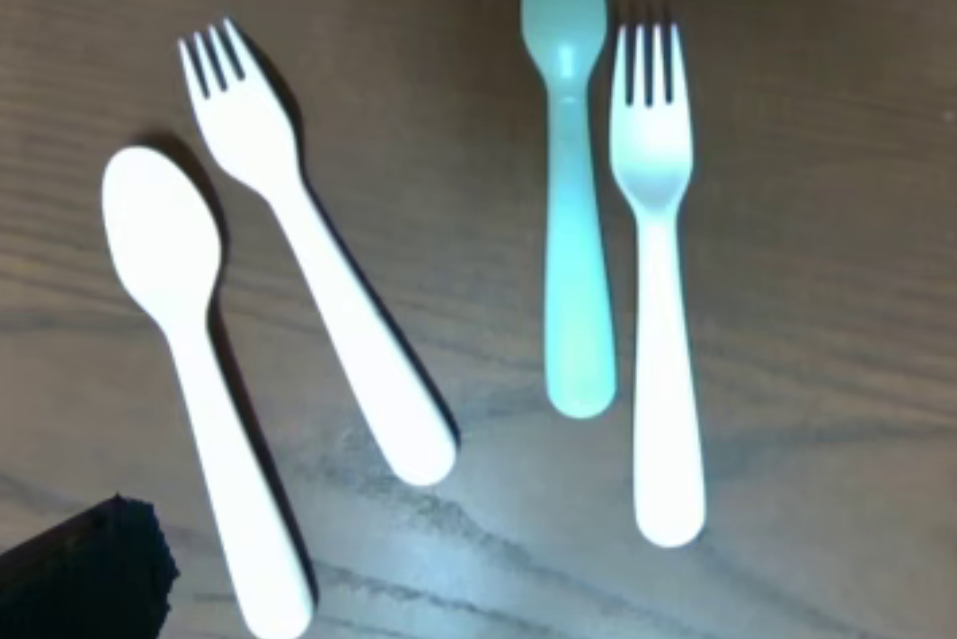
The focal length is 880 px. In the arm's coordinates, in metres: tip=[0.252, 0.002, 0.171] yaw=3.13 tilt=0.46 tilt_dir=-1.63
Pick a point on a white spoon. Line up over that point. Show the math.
White spoon: at (165, 241)
Spot straight below the gripper: (548, 348)
Offset right in the image ≈ -0.119 m
Offset up in the image ≈ 0.033 m
Image right, in the arm's axes = (cos(yaw), sin(yaw)) = (cos(3.13), sin(3.13)) = (-1.000, 0.012)
Image up, in the arm's axes = (-sin(yaw), cos(yaw)) = (-0.012, -1.000)
Move = offset right × image right + offset up × image up = -0.119 × (-1.000, 0.012) + 0.033 × (-0.012, -1.000) = (0.119, -0.034) m
New position = tip + move = (0.252, 0.002) + (0.119, -0.034) = (0.371, -0.032) m
Distance to move = √(0.119² + (-0.034)²) = 0.124 m
Lined up before the move (within 0.02 m)? 0.124 ≥ 0.02, so no
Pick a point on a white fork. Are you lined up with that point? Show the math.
White fork: at (651, 93)
Spot straight below the gripper: (548, 348)
Offset right in the image ≈ 0.031 m
Offset up in the image ≈ 0.080 m
Image right, in the arm's axes = (cos(yaw), sin(yaw)) = (cos(3.13), sin(3.13)) = (-1.000, 0.012)
Image up, in the arm's axes = (-sin(yaw), cos(yaw)) = (-0.012, -1.000)
Move = offset right × image right + offset up × image up = 0.031 × (-1.000, 0.012) + 0.080 × (-0.012, -1.000) = (-0.032, -0.080) m
New position = tip + move = (0.252, 0.002) + (-0.032, -0.080) = (0.220, -0.078) m
Distance to move = √((-0.032)² + (-0.080)²) = 0.086 m
Lined up (within 0.02 m)? 0.086 ≥ 0.02, so no
